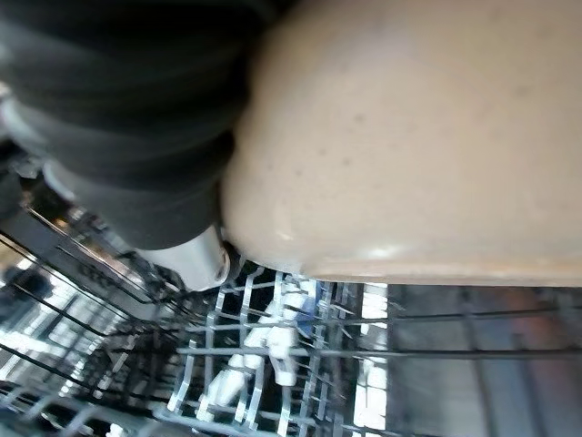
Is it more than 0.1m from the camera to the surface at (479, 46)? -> no
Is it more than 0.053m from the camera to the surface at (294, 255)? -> yes
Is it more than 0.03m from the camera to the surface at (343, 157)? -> yes
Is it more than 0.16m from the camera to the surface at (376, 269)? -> no
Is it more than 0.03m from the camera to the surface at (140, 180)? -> yes
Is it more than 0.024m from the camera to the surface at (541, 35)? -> yes
